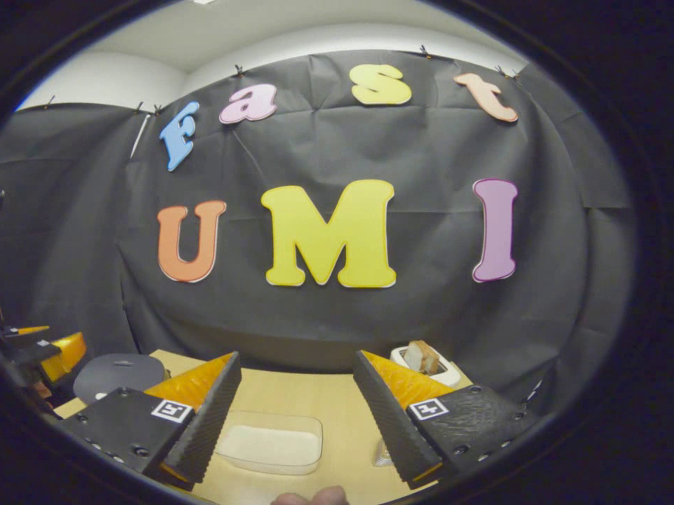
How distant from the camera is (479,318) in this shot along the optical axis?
580 mm

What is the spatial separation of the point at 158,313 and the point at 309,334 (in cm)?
61.5

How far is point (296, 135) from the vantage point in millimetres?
617

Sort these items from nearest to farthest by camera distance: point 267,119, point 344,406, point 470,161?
point 344,406, point 470,161, point 267,119

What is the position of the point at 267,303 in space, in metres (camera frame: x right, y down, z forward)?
(-0.196, 0.168, 0.609)

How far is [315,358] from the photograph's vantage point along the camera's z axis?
2.020 ft

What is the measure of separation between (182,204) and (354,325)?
738 millimetres

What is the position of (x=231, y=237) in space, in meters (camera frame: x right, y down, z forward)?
(-0.318, -0.054, 0.625)

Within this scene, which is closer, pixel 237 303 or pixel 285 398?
pixel 285 398

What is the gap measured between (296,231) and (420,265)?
0.352 metres

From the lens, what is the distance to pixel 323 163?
60.6 centimetres

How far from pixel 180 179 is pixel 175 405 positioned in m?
0.880

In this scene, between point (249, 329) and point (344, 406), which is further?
point (249, 329)

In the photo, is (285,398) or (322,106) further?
(322,106)

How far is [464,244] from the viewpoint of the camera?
1.823ft

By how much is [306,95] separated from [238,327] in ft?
3.118

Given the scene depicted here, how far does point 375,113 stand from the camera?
0.603 m

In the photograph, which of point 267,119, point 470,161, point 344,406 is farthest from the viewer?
point 267,119

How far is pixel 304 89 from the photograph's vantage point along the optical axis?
62.7 cm

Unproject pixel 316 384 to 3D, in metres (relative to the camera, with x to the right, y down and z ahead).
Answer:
(-0.043, 0.464, 0.583)

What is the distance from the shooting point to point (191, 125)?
660 millimetres

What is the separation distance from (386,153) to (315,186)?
0.244 meters

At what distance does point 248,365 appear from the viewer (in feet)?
2.089
